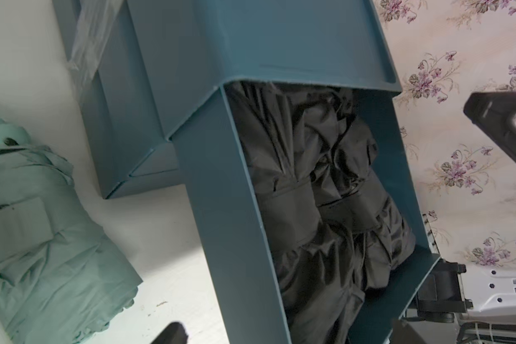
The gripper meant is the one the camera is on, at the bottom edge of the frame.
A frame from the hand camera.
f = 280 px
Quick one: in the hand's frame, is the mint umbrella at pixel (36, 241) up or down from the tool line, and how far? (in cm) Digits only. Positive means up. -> -3.4
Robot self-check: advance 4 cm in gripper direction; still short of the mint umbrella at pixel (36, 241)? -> Yes.
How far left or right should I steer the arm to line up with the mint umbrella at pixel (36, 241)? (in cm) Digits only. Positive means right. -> -17.4
